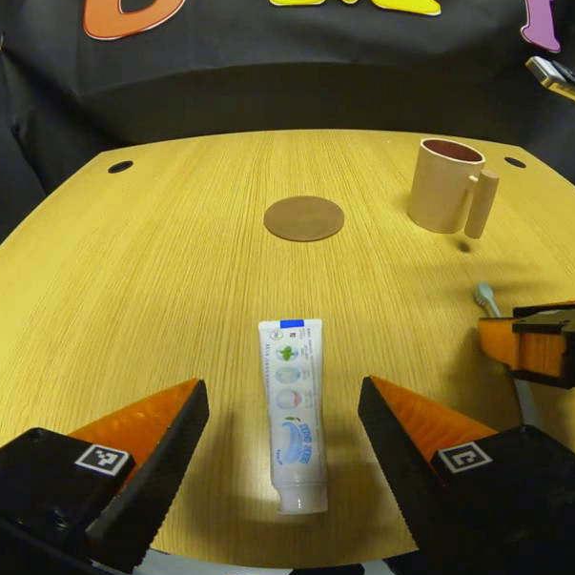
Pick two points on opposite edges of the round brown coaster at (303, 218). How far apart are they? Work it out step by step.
True span ≈ 8.7 cm
Edge pixels: (263, 218), (343, 218)
Span in pixels = 343 − 263 = 80 px
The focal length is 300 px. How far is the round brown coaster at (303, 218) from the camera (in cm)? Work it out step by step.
Depth = focal length × true span / span in pixels = 300 × 8.7 / 80 = 32.6 cm
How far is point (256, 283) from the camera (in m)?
0.262
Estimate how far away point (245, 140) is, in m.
0.532
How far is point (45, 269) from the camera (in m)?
0.284
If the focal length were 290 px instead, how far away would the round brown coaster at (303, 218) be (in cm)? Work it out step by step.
Depth = focal length × true span / span in pixels = 290 × 8.7 / 80 = 31.5 cm
